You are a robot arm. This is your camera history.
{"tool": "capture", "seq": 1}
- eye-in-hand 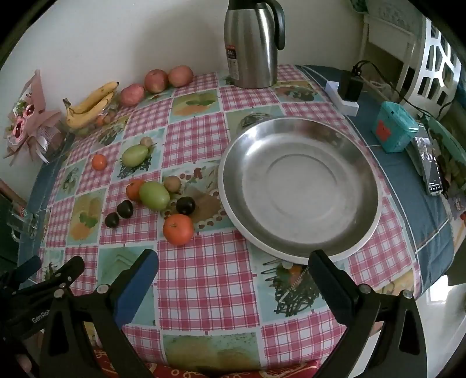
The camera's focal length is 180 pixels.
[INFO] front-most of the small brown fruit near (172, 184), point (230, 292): point (230, 292)
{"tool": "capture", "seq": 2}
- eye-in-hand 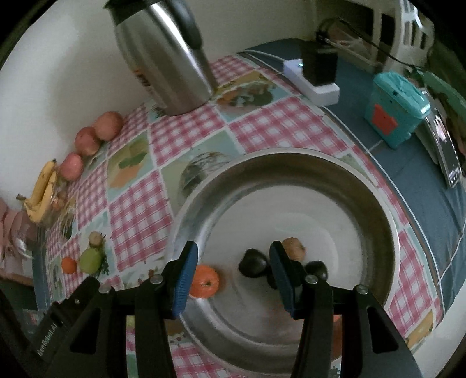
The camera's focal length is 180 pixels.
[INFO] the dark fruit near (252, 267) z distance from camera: 15 centimeters
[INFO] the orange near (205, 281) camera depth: 15 centimeters
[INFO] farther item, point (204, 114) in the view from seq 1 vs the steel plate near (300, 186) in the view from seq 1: point (204, 114) in the view from seq 1
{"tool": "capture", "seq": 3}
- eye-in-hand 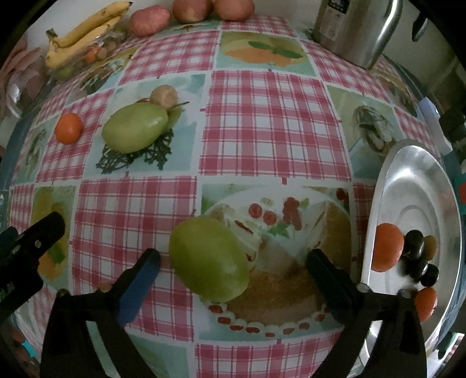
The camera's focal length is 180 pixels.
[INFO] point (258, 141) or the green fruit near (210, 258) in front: the green fruit near (210, 258)
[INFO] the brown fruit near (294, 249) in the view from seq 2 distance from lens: 15 centimeters
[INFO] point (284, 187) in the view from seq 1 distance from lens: 24 centimeters
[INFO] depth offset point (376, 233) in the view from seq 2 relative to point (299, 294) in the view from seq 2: 6 centimeters
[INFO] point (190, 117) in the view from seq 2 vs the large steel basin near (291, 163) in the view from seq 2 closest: the large steel basin near (291, 163) in the view from seq 2
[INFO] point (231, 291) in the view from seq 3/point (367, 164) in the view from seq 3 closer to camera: point (231, 291) in the view from seq 3
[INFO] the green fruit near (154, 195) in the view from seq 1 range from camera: 23 centimeters
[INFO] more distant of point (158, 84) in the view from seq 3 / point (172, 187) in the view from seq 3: point (158, 84) in the view from seq 3
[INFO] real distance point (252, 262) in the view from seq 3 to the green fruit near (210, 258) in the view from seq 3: 4 centimeters
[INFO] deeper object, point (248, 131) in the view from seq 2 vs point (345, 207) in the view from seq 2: point (248, 131) in the view from seq 2
